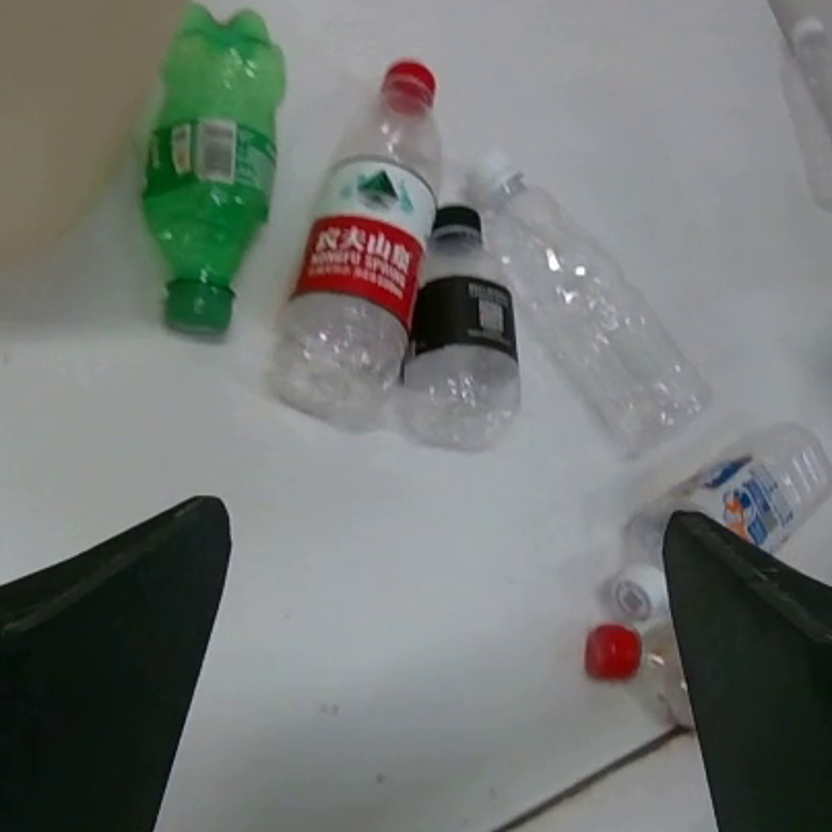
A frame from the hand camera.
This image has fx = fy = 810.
**In Hebrew reading order, which of the green bottle located at [209, 153] or the blue-white-label bottle located at [746, 492] would be read first?**
The blue-white-label bottle.

**Does a band rising from the image's bottom edge touch the green bottle located at [209, 153] before it touches the blue-white-label bottle located at [746, 492]?**
No.

**To bring the red-label bottle located at [360, 244] toward the blue-white-label bottle located at [746, 492], should the gripper drag it leftward in the image?**
No.

**Someone behind the camera has a finger on the dark-label bottle located at [461, 316]. Should I tell them to slide it right or left to reach the red-capped bottle located at [614, 649]?**
Right.

**When the green bottle located at [209, 153] is spotted before the red-label bottle located at [360, 244] during a straight side-to-side glance across the photo, toward which side, right or left, is the glance moving?**
Right.

